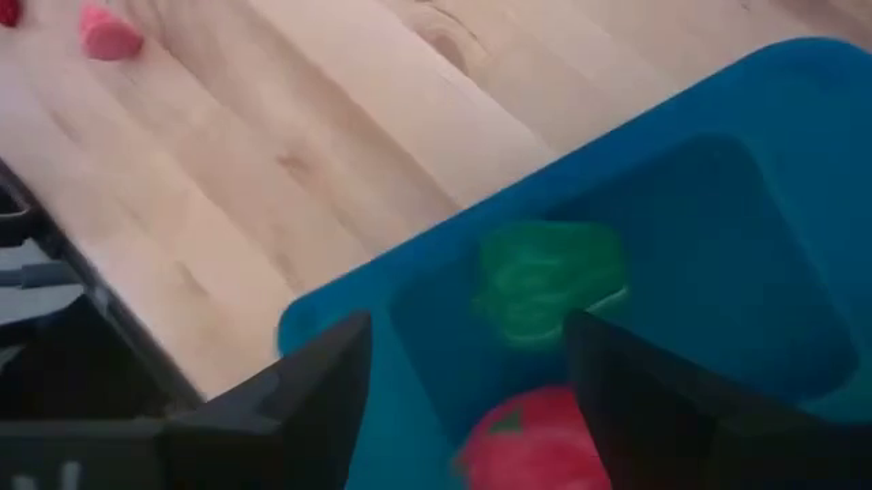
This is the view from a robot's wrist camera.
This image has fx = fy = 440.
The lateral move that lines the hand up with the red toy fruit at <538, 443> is 2.8 cm right.
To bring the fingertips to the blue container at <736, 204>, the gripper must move 10.2 cm right, 1.3 cm up and 6.2 cm forward.
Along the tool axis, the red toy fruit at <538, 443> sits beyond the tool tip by 2.8 cm.
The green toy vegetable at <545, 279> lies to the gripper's right.
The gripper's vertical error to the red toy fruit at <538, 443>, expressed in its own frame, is 6.7 cm down.
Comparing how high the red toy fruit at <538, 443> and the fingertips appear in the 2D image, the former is lower.
